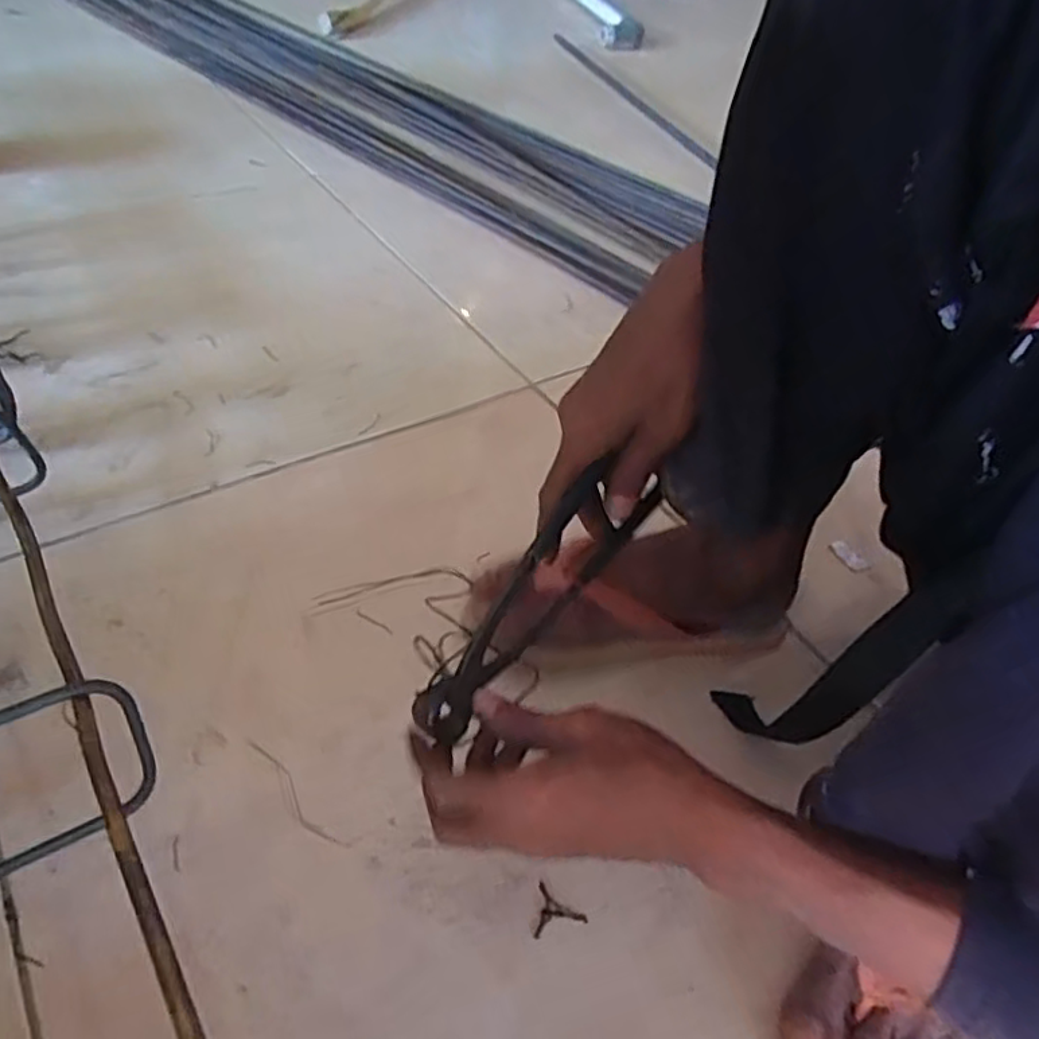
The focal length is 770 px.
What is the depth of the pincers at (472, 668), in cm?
41.6
